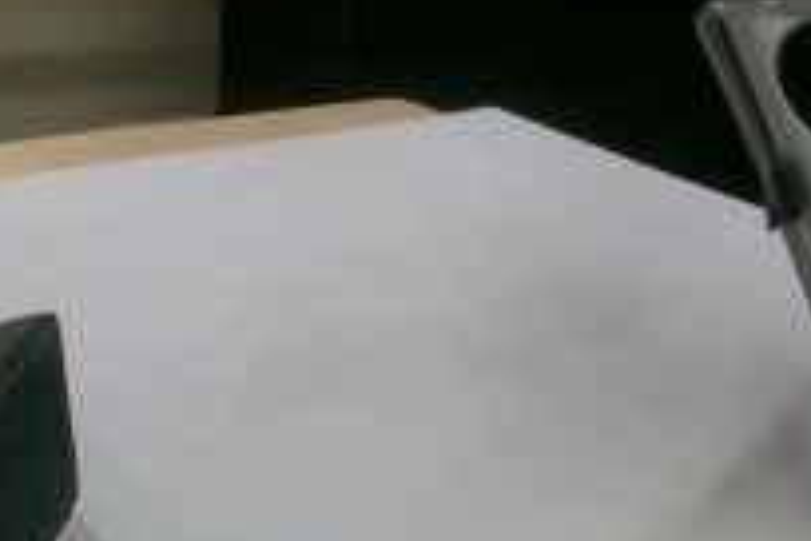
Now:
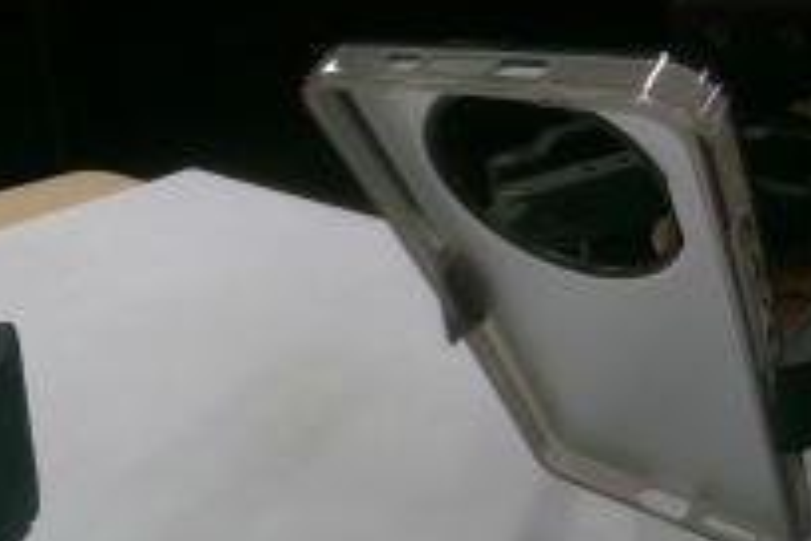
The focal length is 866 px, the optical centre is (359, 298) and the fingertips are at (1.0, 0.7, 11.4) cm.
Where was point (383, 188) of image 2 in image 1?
[739, 98]
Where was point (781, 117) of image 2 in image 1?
out of view
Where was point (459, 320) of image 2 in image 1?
[780, 212]
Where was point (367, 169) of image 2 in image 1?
[730, 81]
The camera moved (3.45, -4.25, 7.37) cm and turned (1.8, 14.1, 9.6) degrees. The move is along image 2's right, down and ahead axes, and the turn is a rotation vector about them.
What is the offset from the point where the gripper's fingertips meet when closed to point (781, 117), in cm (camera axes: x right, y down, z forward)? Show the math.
In image 1: out of view, so can't triangulate
Estimated depth ≈ 23.4 cm
Right of the camera = (x − centre x) × depth / focal length = (781 − 359) × 23.4 / 866 = 11.4 cm
Down from the camera = (y − centre y) × depth / focal length = (117 − 298) × 23.4 / 866 = -4.9 cm
From the fingertips = (right, down, depth) − fingertips = (11.4, -4.9, 23.4) − (1.0, 0.7, 11.4) = (10.4, -5.6, 12.0) cm
If I closed now, would that point be between the fingertips? no
